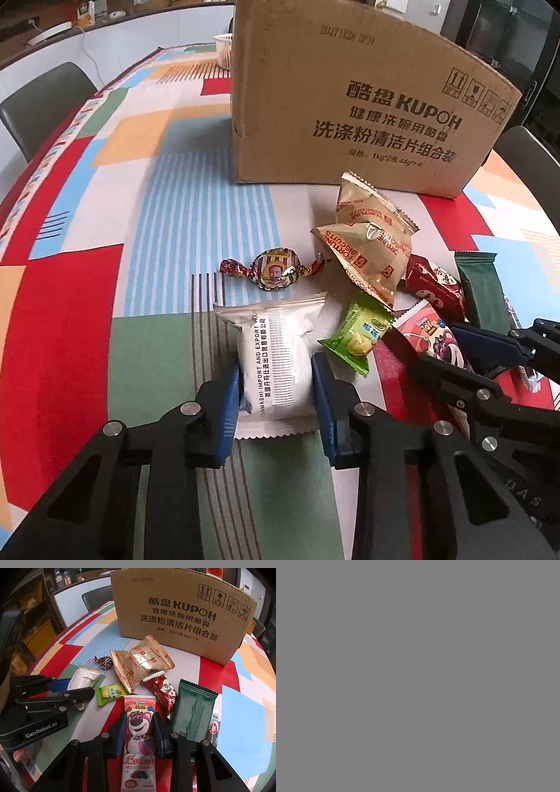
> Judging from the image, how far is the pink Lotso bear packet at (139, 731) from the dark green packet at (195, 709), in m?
0.065
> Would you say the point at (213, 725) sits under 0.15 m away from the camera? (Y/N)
Y
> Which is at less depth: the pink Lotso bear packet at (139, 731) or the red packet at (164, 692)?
pink Lotso bear packet
